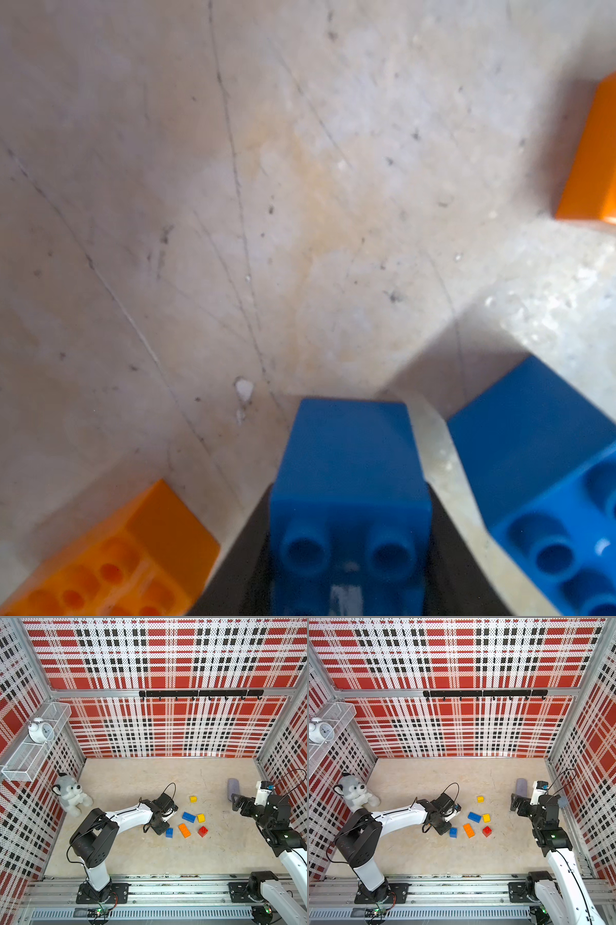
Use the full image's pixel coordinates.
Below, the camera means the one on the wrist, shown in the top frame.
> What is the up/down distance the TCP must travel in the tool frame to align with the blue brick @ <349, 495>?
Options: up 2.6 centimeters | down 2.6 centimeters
up 2.6 centimeters
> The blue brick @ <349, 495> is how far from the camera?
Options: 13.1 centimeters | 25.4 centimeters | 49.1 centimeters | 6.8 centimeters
6.8 centimeters
